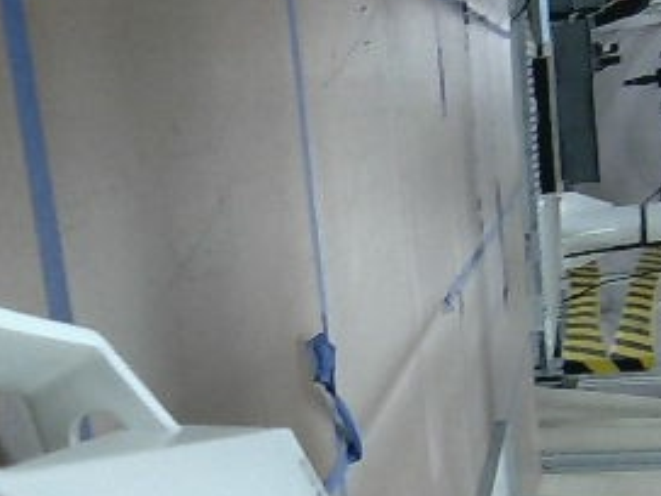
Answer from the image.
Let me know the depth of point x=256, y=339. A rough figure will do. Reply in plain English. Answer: It's about 38 centimeters away.
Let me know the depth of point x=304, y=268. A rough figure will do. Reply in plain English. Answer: It's about 45 centimeters away.
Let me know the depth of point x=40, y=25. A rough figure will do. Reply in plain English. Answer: It's about 25 centimeters away.
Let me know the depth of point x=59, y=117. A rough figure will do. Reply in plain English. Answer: It's about 25 centimeters away.
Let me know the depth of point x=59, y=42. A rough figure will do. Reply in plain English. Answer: It's about 25 centimeters away.
